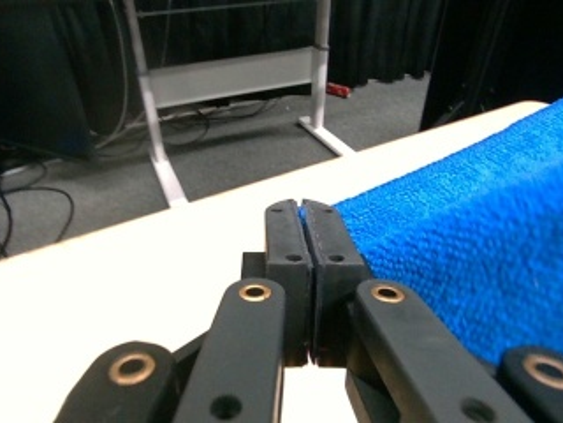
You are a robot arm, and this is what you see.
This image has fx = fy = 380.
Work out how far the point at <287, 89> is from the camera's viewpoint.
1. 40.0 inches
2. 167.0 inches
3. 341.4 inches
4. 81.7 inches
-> 4.
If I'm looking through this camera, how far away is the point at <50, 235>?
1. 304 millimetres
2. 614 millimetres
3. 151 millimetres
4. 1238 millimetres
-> 4.
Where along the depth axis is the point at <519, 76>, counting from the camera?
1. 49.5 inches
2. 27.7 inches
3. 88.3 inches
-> 1.
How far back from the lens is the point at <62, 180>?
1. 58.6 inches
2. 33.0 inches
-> 1.
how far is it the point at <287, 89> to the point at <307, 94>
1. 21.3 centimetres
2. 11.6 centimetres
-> 2.
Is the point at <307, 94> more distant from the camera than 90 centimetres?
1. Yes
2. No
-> 1.
